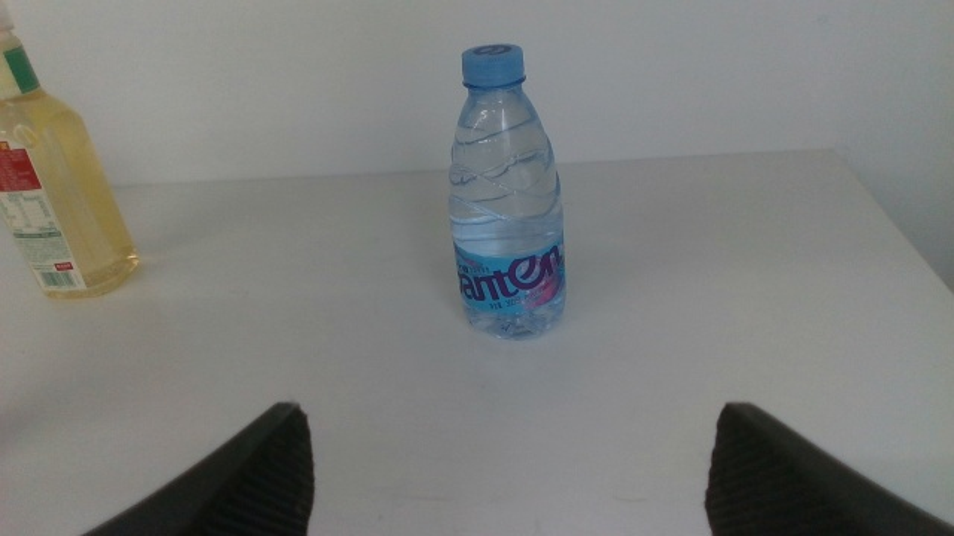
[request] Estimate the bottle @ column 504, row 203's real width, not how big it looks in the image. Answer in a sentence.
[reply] The bottle @ column 504, row 203 has a width of 60 mm.
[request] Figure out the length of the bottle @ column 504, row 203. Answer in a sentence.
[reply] The object referred to as the bottle @ column 504, row 203 is roughly 168 mm long.
